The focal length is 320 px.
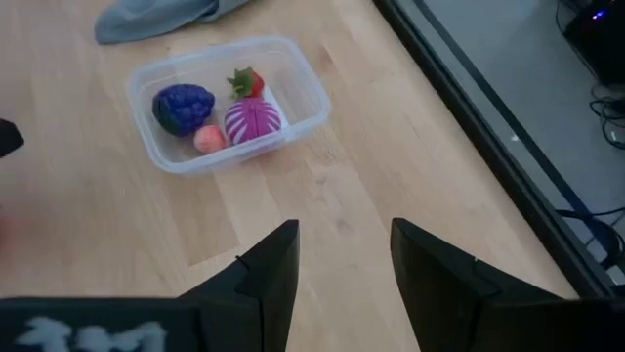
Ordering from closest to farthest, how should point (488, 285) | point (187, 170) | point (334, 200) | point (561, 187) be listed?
point (488, 285), point (187, 170), point (334, 200), point (561, 187)

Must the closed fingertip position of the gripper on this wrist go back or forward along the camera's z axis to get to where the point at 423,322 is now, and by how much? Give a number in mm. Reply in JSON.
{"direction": "back", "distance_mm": 29}

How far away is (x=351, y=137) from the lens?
36.3 cm

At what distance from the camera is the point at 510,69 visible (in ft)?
5.75

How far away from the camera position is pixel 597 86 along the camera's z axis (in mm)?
1810

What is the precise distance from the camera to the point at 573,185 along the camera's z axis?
1.47 m

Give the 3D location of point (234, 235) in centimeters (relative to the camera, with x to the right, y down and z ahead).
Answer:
(-7.4, 5.4, 29.7)

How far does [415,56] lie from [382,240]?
262 millimetres

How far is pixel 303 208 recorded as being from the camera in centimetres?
31.8

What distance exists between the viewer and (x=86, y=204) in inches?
11.30

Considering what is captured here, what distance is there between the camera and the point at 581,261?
0.32 metres

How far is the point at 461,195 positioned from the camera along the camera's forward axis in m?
0.35

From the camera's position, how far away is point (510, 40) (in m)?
1.87

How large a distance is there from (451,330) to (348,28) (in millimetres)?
441

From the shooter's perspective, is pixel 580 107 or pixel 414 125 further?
pixel 580 107

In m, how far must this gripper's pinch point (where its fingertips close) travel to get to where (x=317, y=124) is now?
0.21

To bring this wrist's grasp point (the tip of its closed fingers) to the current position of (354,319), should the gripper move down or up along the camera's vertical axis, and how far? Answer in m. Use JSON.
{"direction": "down", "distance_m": 0.108}

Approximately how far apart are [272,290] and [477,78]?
1920 mm

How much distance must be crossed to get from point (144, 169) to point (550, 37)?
2459mm

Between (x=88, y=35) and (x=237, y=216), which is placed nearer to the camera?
(x=237, y=216)

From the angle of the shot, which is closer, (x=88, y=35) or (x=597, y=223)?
(x=88, y=35)

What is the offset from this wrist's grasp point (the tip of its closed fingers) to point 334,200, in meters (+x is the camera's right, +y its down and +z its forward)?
(0.011, 0.005, 0.218)

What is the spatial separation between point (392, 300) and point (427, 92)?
265 mm

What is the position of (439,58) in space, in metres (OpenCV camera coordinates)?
(0.167, -0.158, 0.415)

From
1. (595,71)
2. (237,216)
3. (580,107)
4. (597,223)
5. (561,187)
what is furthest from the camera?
(595,71)

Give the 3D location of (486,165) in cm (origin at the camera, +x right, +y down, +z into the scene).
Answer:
(20.7, -1.5, 37.6)

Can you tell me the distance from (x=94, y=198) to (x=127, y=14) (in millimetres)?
214
